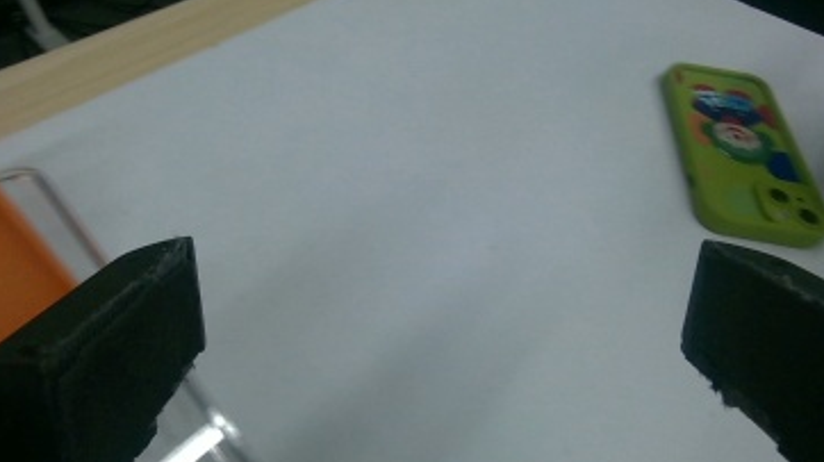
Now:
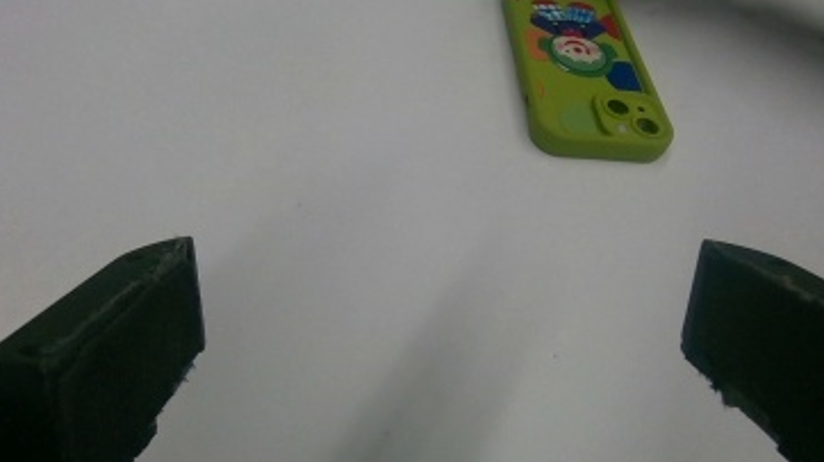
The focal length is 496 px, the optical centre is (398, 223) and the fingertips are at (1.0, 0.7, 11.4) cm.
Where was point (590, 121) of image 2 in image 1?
[752, 206]
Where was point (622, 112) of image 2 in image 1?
[783, 201]
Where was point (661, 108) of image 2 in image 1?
[820, 200]
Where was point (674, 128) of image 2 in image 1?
out of view
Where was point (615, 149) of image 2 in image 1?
[776, 234]
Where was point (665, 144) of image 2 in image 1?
out of view
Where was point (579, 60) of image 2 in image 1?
[739, 146]
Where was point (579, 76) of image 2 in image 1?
[740, 162]
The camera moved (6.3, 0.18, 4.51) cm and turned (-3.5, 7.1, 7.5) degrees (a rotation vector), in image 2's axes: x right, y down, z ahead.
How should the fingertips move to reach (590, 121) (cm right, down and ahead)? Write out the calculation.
In image 1: (752, 206)
Lens distortion: small
Corrected for the turn = (752, 206) rotated by (3.5, -7.1, -7.5) degrees = (662, 139)
Disparity in x = 662 − 590 = 72 px
Pixels from centre = 662 − 398 = 264 px
Depth = (focal length × move right − pixels from centre × move ahead) ÷ disparity = (496 × 6.3 − 264 × 4.51) ÷ 72 = (3124.8 − 1190.64) ÷ 72 = 1934.16 ÷ 72 = 26.9 cm
Right of the camera = (x − centre x) × depth ÷ focal length = (590 − 398) × 26.9 ÷ 496 = 10.4 cm
Down from the camera = (y − centre y) × depth ÷ focal length = (121 − 223) × 26.9 ÷ 496 = -5.5 cm
Offset = (right, down, depth) − fingertips = (10.4, -5.5, 26.9) − (1.0, 0.7, 11.4) = (9.4, -6.2, 15.5) cm
Between the fingers? no
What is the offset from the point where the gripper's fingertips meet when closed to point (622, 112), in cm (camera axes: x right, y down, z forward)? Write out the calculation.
In image 1: (783, 201)
Lens distortion: small
Corrected for the turn = (783, 201) rotated by (3.5, -7.1, -7.5) degrees = (688, 131)
Disparity in x = 688 − 622 = 66 px
Pixels from centre = 688 − 398 = 290 px
Depth = (focal length × move right − pixels from centre × move ahead) ÷ disparity = (496 × 6.3 − 290 × 4.51) ÷ 66 = (3124.8 − 1307.9) ÷ 66 = 1816.9 ÷ 66 = 27.5 cm
Right of the camera = (x − centre x) × depth ÷ focal length = (622 − 398) × 27.5 ÷ 496 = 12.4 cm
Down from the camera = (y − centre y) × depth ÷ focal length = (112 − 223) × 27.5 ÷ 496 = -6.2 cm
Offset = (right, down, depth) − fingertips = (12.4, -6.2, 27.5) − (1.0, 0.7, 11.4) = (11.4, -6.9, 16.1) cm
Between the fingers? no
